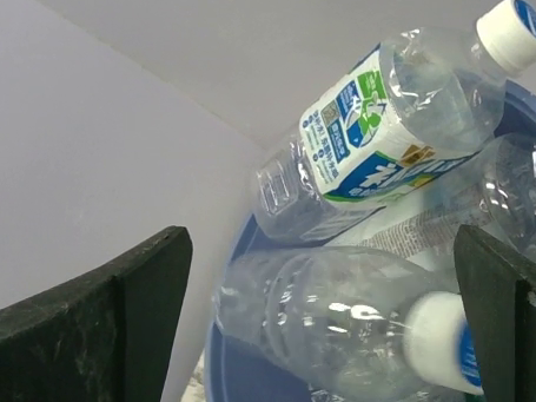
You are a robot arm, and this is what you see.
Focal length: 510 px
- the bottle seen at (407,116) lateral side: Right
